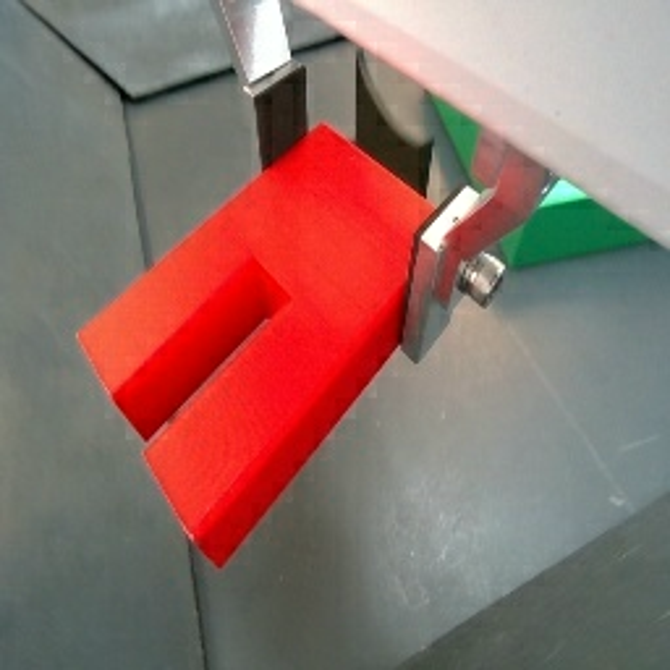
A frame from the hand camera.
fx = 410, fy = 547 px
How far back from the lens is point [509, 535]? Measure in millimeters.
I'd say 239 mm.

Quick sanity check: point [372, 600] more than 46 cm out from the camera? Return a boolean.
false

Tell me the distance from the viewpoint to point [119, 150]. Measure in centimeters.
Its depth is about 41.3 cm.

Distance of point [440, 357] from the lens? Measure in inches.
It's roughly 11.8 in from the lens.

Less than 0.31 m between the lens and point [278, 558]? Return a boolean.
true

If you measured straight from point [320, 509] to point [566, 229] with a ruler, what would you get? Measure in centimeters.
Somewhere around 24.6 cm.

